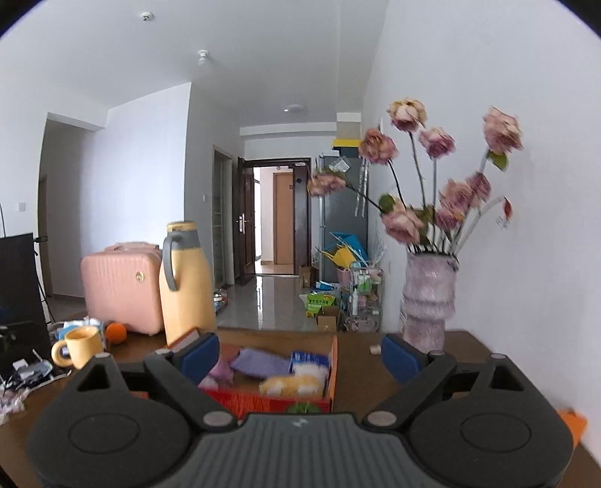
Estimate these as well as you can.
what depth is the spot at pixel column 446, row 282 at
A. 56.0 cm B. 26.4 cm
A. 56.0 cm
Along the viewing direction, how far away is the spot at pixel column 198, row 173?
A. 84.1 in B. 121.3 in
B. 121.3 in
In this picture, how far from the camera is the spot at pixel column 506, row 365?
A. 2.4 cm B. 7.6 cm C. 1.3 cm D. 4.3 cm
B. 7.6 cm
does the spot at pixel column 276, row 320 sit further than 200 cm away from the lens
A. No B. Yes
B. Yes
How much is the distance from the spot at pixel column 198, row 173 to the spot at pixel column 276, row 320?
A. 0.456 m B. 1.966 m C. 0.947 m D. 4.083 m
B. 1.966 m
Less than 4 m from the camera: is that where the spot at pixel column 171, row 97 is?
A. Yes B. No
A. Yes
